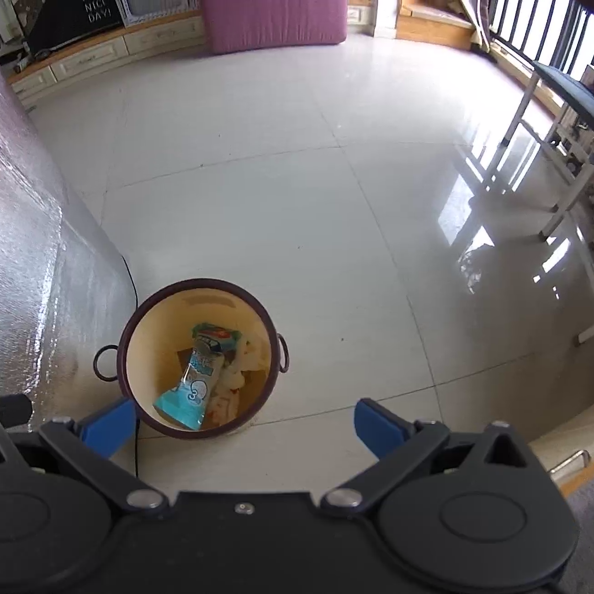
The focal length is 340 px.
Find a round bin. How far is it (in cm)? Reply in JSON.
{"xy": [154, 347], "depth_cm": 60.2}
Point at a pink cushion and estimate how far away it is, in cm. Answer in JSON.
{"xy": [236, 25], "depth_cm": 122.6}
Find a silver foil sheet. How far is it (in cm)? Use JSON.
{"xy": [2, 287], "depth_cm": 35.5}
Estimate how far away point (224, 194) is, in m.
0.968
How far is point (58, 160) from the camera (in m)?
1.189
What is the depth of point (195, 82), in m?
1.295
